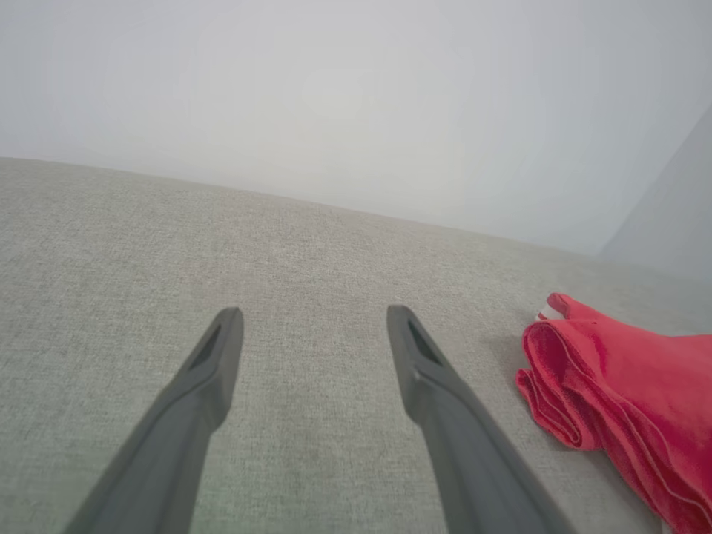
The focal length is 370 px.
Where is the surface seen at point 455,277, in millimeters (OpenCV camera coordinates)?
(83, 8, 317)

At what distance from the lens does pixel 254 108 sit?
491 millimetres

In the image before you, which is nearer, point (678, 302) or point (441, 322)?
point (441, 322)

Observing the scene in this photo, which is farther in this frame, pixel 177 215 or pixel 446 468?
pixel 177 215

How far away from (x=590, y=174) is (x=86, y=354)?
2.412 feet

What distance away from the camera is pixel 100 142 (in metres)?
0.48

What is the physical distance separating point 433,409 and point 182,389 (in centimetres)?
5.0

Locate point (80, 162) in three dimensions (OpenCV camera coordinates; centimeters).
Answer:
(-41.2, -15.7, 49.0)

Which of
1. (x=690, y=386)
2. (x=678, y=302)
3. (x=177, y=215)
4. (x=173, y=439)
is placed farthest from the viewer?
(x=678, y=302)

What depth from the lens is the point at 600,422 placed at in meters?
0.20

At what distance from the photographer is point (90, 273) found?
0.705 feet

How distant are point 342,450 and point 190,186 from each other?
0.31 meters

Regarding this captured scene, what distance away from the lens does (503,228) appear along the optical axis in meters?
0.68

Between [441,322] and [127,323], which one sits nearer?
[127,323]

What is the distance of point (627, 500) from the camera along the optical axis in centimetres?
19.3

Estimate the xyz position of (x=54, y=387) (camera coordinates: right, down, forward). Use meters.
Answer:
(-0.140, 0.057, 0.154)

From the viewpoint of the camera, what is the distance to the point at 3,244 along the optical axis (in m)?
0.22

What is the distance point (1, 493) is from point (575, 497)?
25.0cm

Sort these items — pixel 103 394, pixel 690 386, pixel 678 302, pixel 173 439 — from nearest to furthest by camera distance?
pixel 173 439, pixel 103 394, pixel 690 386, pixel 678 302

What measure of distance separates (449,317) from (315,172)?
368mm

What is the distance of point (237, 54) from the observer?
0.45 meters

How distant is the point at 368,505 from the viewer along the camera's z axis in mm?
155

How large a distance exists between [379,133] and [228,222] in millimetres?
319
